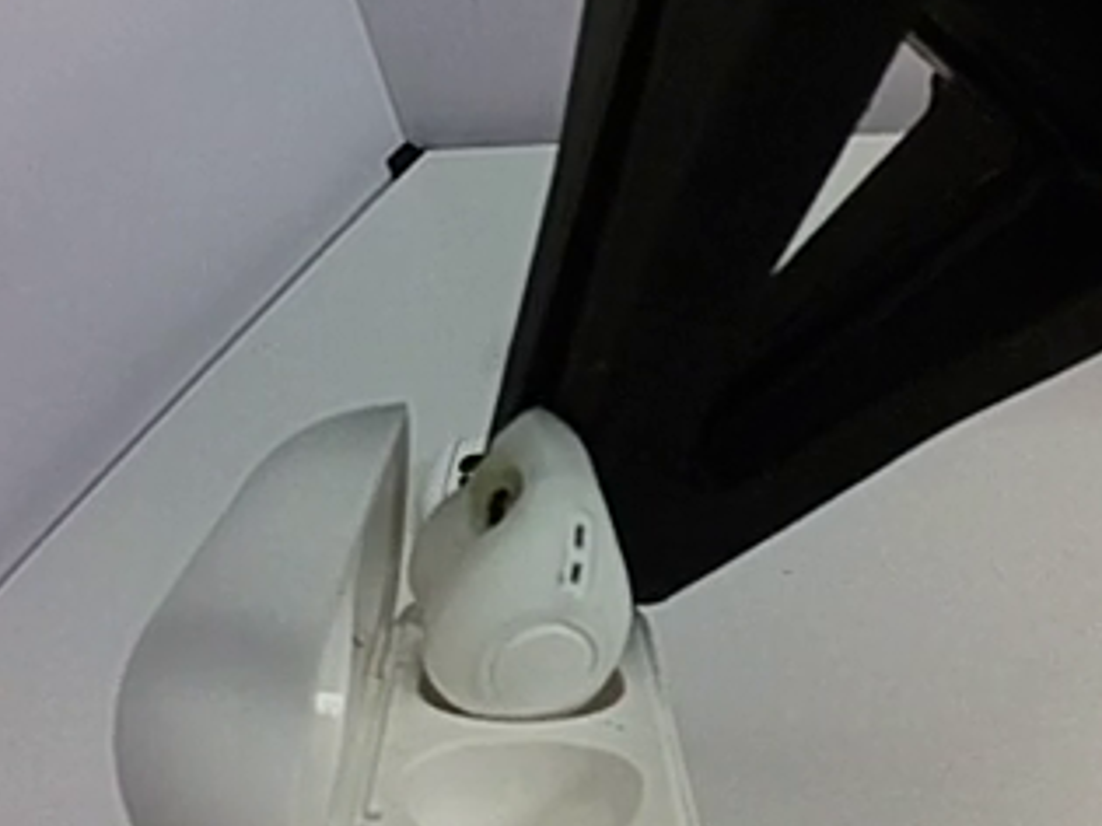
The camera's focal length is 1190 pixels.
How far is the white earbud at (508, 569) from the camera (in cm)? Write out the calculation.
True span ≈ 1.6 cm
Edge pixels: (415, 583), (616, 553)
Span in pixels = √((616 - 415)² + (583 - 553)²) = 203 px
Depth = focal length × true span / span in pixels = 1190 × 1.6 / 203 = 9.4 cm
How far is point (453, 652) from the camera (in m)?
0.087
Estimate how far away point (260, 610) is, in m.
0.076
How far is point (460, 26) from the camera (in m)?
0.868
